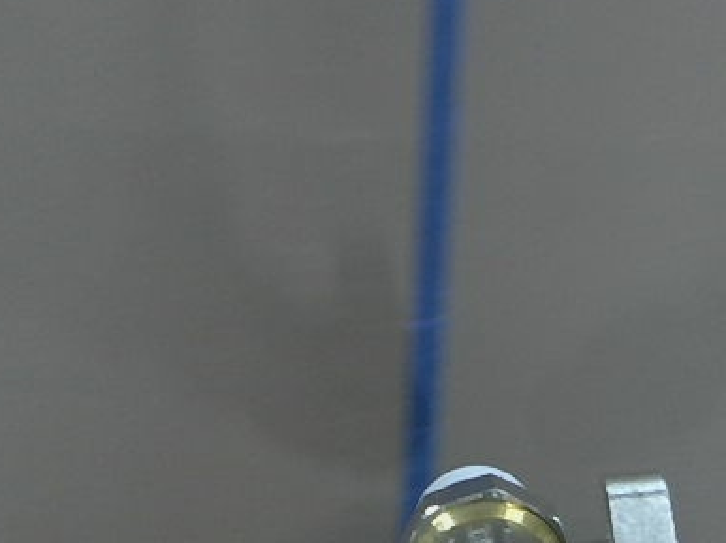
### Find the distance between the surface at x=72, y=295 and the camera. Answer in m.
Approximately 0.270 metres.

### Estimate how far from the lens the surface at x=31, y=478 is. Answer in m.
Approximately 0.276 metres.

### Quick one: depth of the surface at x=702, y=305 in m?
Approximately 0.264 metres.

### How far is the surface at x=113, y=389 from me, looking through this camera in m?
Approximately 0.272 metres.

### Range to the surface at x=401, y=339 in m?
Approximately 0.268 metres.

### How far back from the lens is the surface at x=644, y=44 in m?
Approximately 0.257 metres.

